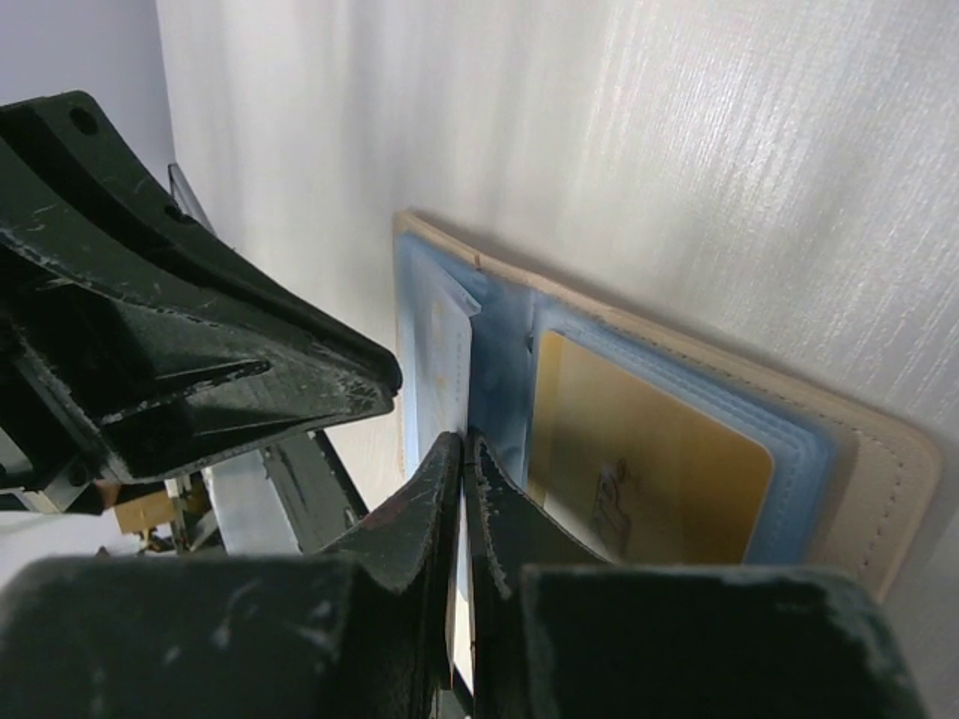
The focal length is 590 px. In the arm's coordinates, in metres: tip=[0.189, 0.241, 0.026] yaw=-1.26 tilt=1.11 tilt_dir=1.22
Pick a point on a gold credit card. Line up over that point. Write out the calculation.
Gold credit card: at (648, 480)
Where the gripper would land: (516, 431)
Offset right in the image ≈ 0.049 m
Offset up in the image ≈ 0.008 m, after correcting for the viewing angle (in raw pixels, the point is below the landing spot)
Image right, in the arm's axes = (cos(yaw), sin(yaw)) = (cos(-1.26), sin(-1.26)) = (0.306, -0.952)
Image up, in the arm's axes = (-sin(yaw), cos(yaw)) = (0.952, 0.306)
Move = offset right * image right + offset up * image up = 0.049 * (0.306, -0.952) + 0.008 * (0.952, 0.306) = (0.023, -0.044) m
Target = tip + move = (0.189, 0.241) + (0.023, -0.044) = (0.212, 0.197) m
Distance to move = sqrt(0.023^2 + (-0.044)^2) = 0.050 m
Lined up to begin with (within 0.02 m)? 0.050 >= 0.02, so no
